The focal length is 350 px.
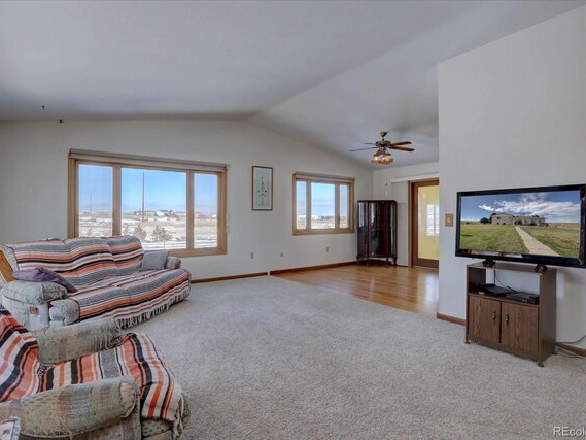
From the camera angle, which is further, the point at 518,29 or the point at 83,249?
the point at 83,249

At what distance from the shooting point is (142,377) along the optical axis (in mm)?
1475

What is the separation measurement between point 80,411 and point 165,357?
1697 mm

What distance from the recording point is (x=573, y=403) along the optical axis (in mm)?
2072

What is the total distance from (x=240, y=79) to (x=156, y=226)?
280 centimetres

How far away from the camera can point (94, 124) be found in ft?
15.8

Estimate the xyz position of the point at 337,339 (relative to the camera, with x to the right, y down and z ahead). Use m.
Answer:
(0.40, 1.07, 3.12)

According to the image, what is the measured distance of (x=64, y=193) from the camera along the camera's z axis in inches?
181

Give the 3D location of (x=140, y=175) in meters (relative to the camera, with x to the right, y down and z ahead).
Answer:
(-2.36, -0.68, 5.34)

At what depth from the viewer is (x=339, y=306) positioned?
4.27 meters

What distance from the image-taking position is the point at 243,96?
15.0 ft

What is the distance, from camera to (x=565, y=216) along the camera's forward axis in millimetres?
2665

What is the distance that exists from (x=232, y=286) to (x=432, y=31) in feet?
13.7

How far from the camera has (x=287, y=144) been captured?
6.89m

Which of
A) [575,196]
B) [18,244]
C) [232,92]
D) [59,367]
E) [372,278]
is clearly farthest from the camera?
[372,278]

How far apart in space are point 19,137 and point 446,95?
200 inches

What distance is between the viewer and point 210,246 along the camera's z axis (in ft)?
19.7

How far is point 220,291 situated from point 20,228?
266 cm

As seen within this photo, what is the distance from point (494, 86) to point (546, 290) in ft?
6.19

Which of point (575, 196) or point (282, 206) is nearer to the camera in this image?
point (575, 196)

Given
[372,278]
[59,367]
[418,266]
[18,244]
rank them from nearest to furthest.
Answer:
[59,367]
[18,244]
[372,278]
[418,266]

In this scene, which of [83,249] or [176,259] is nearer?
[83,249]

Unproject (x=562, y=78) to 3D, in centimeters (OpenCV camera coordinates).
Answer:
(221, -116, 286)
